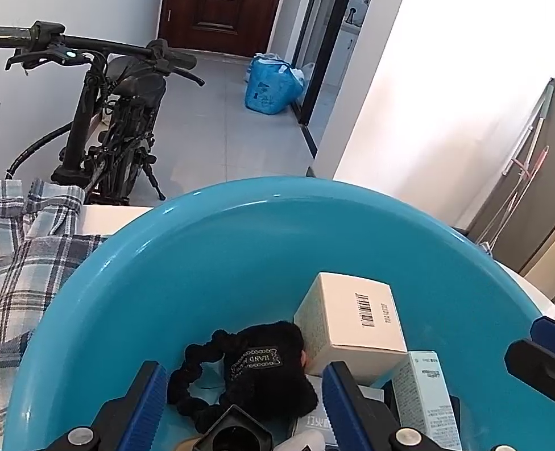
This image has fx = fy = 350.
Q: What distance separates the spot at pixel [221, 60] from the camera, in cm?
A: About 338.4cm from the camera.
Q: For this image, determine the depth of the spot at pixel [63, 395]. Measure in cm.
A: Approximately 10.0cm.
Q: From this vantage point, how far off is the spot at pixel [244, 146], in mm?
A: Maybe 2023mm.
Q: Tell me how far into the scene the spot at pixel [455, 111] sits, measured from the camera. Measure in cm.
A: I'd say 139.2cm.
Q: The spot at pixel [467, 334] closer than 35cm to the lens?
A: yes
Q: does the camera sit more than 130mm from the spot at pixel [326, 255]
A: yes
